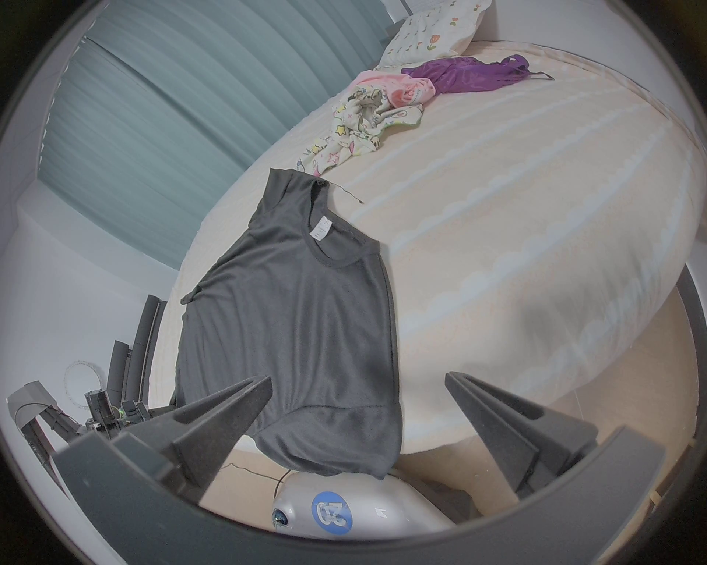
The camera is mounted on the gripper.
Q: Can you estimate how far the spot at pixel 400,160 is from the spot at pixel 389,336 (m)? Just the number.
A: 0.237
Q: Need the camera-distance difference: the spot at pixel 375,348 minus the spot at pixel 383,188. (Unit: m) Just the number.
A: -0.086
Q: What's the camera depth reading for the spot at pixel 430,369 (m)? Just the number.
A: 0.122
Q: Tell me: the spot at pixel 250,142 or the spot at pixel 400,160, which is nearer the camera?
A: spot at pixel 400,160
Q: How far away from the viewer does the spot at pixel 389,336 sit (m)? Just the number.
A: 0.141
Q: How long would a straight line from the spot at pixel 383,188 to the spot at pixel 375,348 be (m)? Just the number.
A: 0.193
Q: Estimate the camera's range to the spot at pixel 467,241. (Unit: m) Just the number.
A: 0.144
